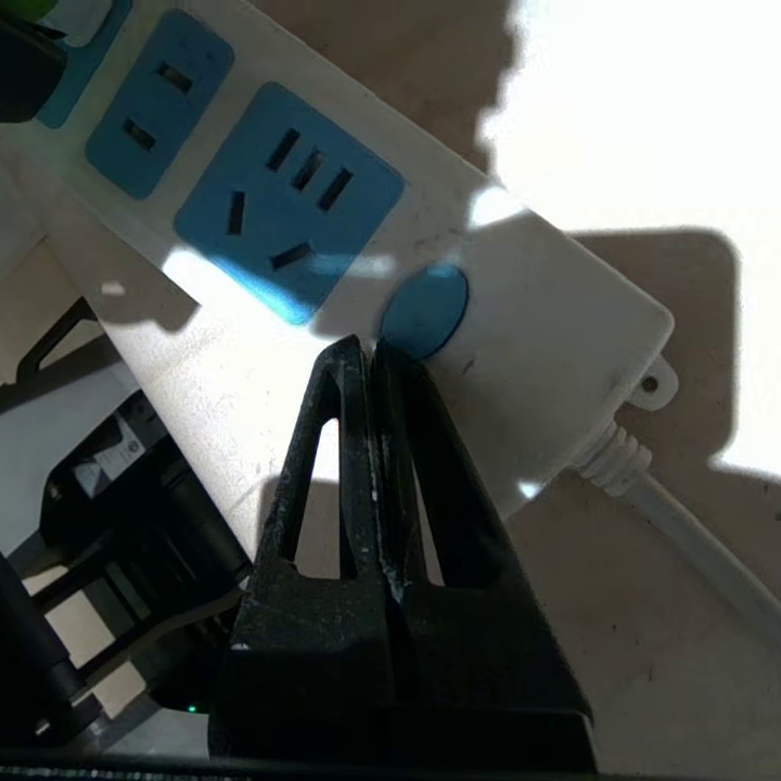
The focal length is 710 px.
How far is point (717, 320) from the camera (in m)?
0.14
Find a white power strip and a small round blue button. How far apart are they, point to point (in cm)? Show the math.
White power strip: at (549, 354), depth ≈ 12.3 cm
Small round blue button: at (423, 312), depth ≈ 12.9 cm
Difference in the image plane ≈ 2.2 cm
Depth difference = 12.9 − 12.3 = 0.6 cm
Straight-line distance = √(difference in the image plane² + depth difference²) = √(2.2² + 0.6²) = 2.3 cm
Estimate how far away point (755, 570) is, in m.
0.14
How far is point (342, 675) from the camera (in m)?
0.07
